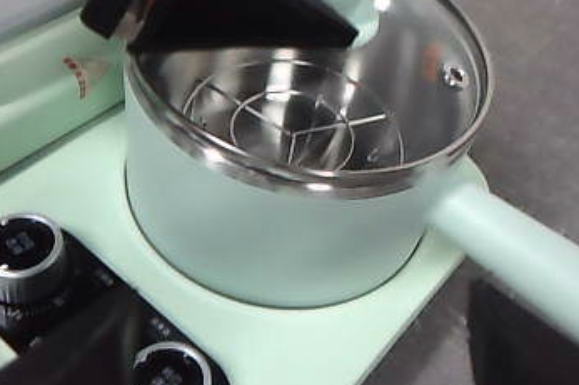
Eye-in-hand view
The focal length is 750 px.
1. How far to the left or right of where the gripper is pointing is the small mint-green steamer?
Left 5 mm.
2. Advance the TCP 200 mm along its approach direction: would it remain short of the small mint-green steamer?
No.
